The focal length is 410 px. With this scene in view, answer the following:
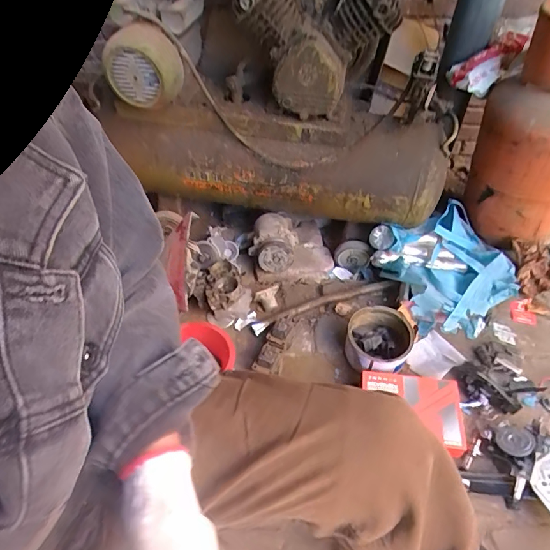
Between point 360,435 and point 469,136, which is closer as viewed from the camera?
point 360,435

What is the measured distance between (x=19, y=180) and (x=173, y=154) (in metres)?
0.858

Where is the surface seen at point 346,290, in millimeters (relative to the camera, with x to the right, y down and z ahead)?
(197, 43, 1143)

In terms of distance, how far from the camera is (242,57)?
3.096 ft

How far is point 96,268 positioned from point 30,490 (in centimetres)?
12.4

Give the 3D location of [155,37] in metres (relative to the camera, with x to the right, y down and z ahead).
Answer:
(-0.253, -0.501, 0.875)

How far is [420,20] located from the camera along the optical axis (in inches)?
39.25

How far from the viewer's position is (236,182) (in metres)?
1.056

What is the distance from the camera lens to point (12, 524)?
203 millimetres

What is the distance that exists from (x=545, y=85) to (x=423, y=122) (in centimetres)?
36.5

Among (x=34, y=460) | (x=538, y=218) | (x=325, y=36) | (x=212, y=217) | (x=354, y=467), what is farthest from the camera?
(x=212, y=217)

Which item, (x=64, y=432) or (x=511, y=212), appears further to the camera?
(x=511, y=212)

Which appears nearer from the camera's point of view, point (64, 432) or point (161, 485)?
point (64, 432)

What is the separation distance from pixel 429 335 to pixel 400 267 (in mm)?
192

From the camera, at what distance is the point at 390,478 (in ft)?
1.348

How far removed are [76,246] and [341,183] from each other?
0.847 metres

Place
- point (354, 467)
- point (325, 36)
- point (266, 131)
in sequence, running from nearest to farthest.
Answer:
1. point (354, 467)
2. point (325, 36)
3. point (266, 131)

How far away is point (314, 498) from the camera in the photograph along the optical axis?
42.3cm

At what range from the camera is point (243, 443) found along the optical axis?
17.05 inches

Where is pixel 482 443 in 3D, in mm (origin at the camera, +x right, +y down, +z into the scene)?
(442, 359, 881)

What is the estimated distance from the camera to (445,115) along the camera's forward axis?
966 millimetres

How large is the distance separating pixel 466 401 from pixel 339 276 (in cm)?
47.3

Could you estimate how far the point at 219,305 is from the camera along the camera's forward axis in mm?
1049
